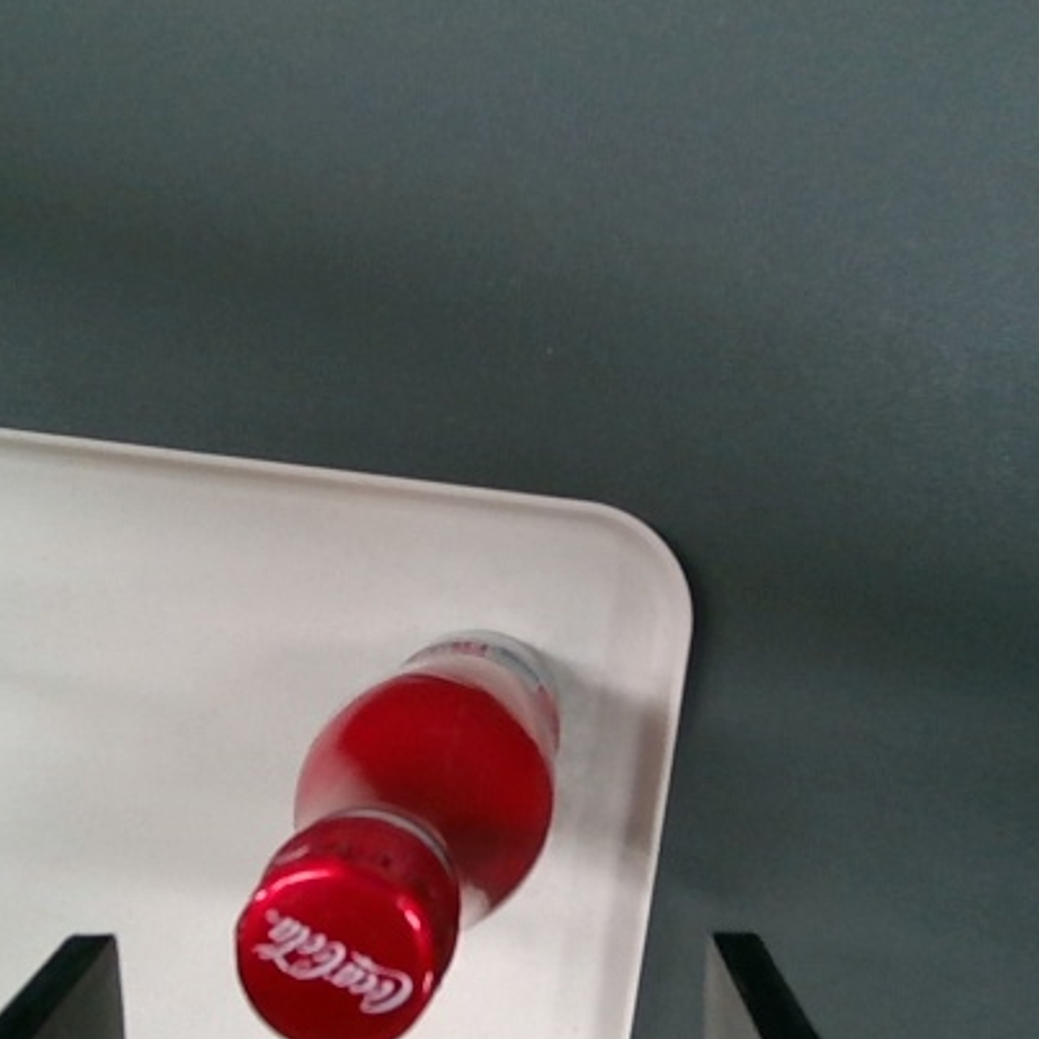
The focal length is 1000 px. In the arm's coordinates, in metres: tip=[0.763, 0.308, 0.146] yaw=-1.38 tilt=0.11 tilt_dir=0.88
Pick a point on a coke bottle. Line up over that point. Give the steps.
Coke bottle: pixel (416, 839)
Where the gripper would land: (403, 953)
Error right in the picture ≈ 0.004 m
Error up in the picture ≈ 0.019 m
Picture right, in the arm's axes = (cos(yaw), sin(yaw)) = (cos(-1.38), sin(-1.38)) = (0.190, -0.982)
Picture up, in the arm's axes = (-sin(yaw), cos(yaw)) = (0.982, 0.190)
Move = error right × picture right + error up × picture up = 0.004 × (0.190, -0.982) + 0.019 × (0.982, 0.190) = (0.019, 0.000) m
Goal = tip + move = (0.763, 0.308) + (0.019, 0.000) = (0.782, 0.308) m
Distance to move = √(0.019² + 0.000²) = 0.019 m
Lined up before moving (within 0.02 m)? 0.019 < 0.02, so yes
